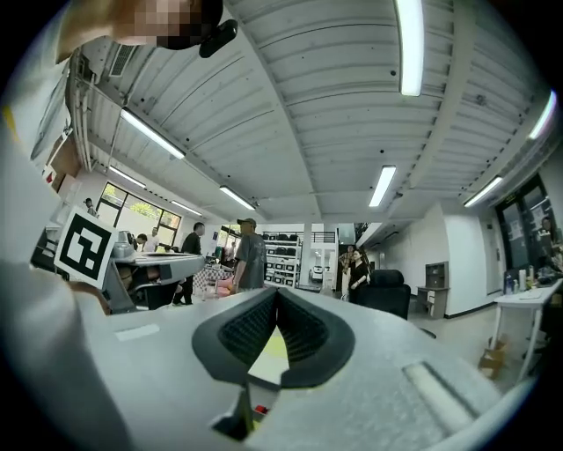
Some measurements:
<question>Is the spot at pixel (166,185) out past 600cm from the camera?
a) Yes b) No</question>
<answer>b</answer>
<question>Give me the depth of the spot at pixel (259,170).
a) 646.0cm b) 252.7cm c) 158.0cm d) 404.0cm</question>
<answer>b</answer>
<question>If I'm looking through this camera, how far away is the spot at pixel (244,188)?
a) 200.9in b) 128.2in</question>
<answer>b</answer>
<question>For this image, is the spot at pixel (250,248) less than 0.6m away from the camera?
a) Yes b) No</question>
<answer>b</answer>
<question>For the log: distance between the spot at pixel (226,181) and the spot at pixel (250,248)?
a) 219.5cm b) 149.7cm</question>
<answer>a</answer>
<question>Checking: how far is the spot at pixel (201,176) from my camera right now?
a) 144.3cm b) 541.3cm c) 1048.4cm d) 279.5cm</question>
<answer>d</answer>
